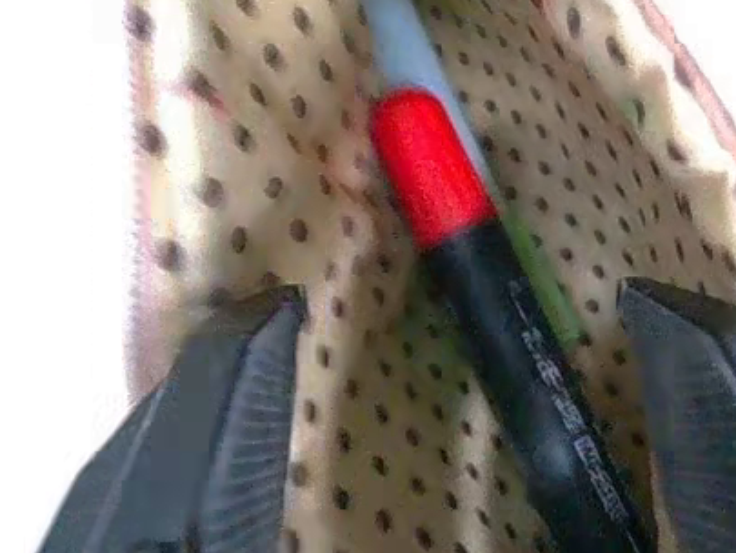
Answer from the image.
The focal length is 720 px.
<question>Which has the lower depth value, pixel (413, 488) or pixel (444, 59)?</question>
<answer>pixel (413, 488)</answer>
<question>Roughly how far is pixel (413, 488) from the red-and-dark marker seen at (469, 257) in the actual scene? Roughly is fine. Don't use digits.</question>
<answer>four centimetres</answer>
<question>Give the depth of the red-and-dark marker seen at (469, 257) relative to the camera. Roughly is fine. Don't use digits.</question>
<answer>fourteen centimetres</answer>
